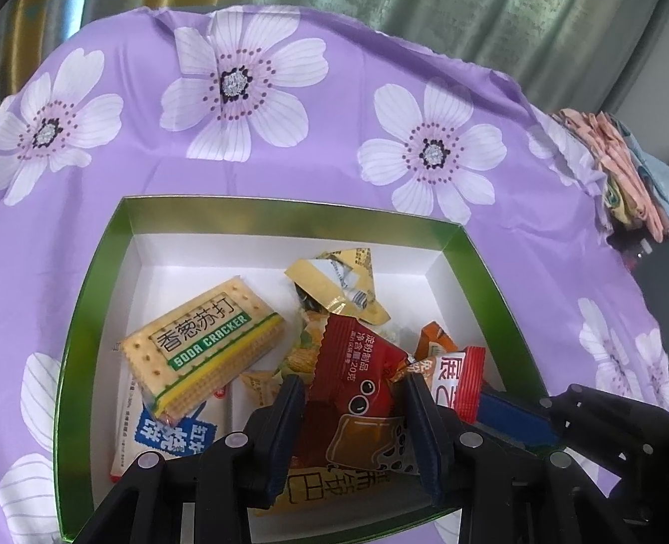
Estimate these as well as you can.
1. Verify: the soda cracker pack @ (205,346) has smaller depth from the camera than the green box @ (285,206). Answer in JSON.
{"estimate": true}
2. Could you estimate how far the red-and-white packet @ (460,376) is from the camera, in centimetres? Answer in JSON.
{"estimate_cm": 12.3}
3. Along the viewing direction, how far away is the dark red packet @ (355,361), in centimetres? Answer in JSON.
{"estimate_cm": 11.5}
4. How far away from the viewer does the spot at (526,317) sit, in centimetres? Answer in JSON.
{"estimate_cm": 27.6}
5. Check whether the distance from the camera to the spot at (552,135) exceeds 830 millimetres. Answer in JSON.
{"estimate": false}
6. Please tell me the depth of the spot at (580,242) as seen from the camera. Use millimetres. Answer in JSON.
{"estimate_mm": 453}
